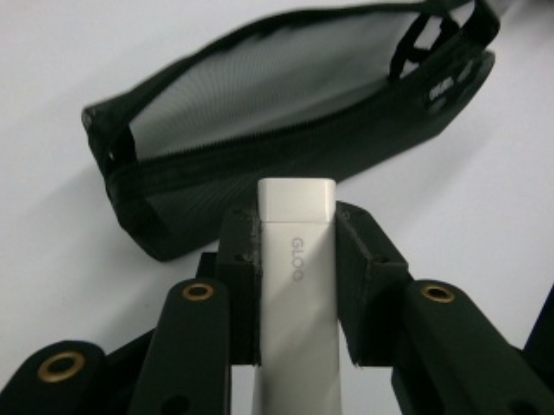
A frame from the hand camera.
The distance between the lens and the spot at <123, 70> is 23.5cm.
Of the two, the spot at <418, 367> and the spot at <253, 83>, the farther is the spot at <253, 83>.
The range from the camera to the spot at <348, 241> is 8.8cm.
The spot at <492, 308> is at a depth of 20.6cm.
In camera coordinates, the spot at <381, 26> has a depth of 20.0cm.
